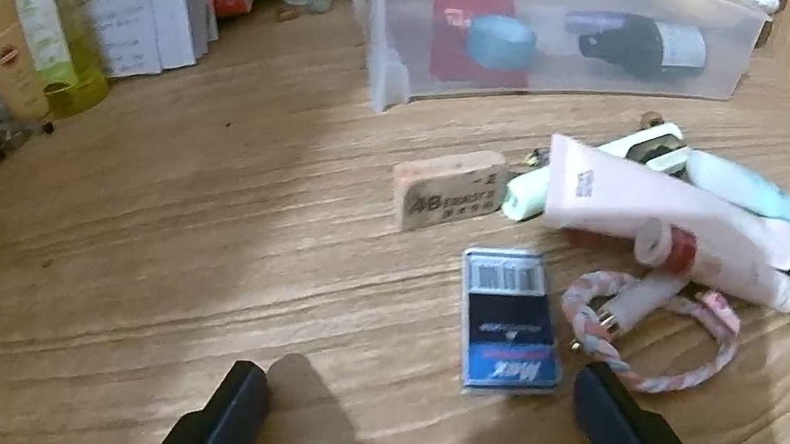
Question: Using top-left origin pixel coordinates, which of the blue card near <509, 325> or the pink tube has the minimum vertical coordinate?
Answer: The pink tube

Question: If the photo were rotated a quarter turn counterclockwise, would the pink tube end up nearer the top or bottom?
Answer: Top

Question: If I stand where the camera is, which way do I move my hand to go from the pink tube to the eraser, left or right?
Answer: Left

